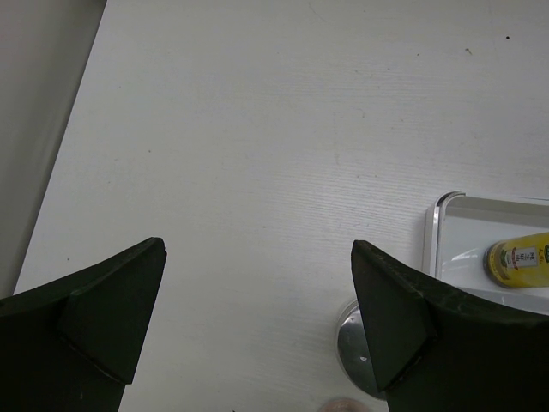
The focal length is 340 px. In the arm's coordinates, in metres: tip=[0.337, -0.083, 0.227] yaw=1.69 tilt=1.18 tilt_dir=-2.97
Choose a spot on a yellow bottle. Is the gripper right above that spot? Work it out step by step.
Yellow bottle: at (515, 262)
Spot straight below the gripper: (293, 282)
Error right in the image ~ 0.181 m
Error up in the image ~ 0.009 m
Image right, in the arm's axes = (cos(yaw), sin(yaw)) = (cos(1.69), sin(1.69)) = (-0.119, 0.993)
Image up, in the arm's axes = (-sin(yaw), cos(yaw)) = (-0.993, -0.119)
Move = error right * image right + error up * image up = 0.181 * (-0.119, 0.993) + 0.009 * (-0.993, -0.119) = (-0.030, 0.179) m
Goal = tip + move = (0.337, -0.083) + (-0.030, 0.179) = (0.307, 0.096) m
Distance to move = sqrt((-0.030)**2 + 0.179**2) = 0.181 m
Lined up (within 0.02 m)? 0.181 >= 0.02, so no
